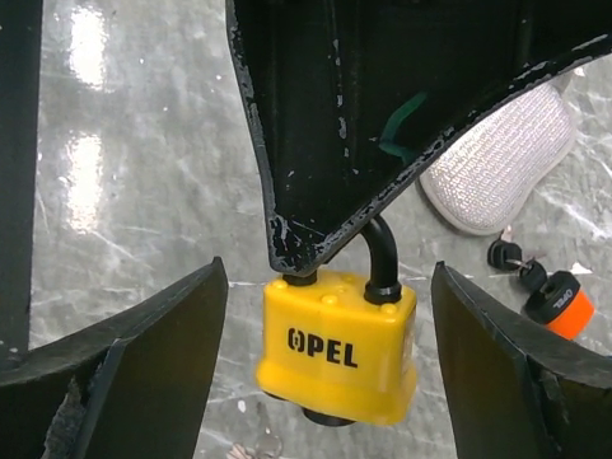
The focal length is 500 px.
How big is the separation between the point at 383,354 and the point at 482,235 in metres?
0.288

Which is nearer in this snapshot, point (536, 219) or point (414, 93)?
point (414, 93)

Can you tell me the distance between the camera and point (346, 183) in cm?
12.5

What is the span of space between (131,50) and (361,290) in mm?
290

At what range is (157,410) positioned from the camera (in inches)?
3.99

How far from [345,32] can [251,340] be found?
11.09 inches

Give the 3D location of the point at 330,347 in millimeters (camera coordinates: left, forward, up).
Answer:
(-7, 142, -33)

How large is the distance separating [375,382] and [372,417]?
0.011m

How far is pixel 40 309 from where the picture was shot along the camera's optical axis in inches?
13.18

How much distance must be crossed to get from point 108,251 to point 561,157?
0.356m

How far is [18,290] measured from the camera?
1.107 ft

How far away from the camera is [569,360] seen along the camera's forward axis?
0.076 m

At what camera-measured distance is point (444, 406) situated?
379mm

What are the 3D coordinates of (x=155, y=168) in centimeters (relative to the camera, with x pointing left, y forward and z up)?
(10.3, 35.4, 4.2)

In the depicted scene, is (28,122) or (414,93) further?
(28,122)

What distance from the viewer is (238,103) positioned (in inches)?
14.48

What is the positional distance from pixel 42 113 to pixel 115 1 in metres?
0.094

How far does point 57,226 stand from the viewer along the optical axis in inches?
13.41

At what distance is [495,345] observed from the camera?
85mm

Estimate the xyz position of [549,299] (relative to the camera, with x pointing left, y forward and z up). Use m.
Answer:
(-0.191, 0.381, -0.055)

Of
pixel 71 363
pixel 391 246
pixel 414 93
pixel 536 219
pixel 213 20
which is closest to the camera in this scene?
pixel 71 363

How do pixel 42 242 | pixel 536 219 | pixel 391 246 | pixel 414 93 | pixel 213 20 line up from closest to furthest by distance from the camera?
1. pixel 414 93
2. pixel 391 246
3. pixel 42 242
4. pixel 213 20
5. pixel 536 219

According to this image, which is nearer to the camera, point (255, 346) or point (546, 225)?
point (255, 346)
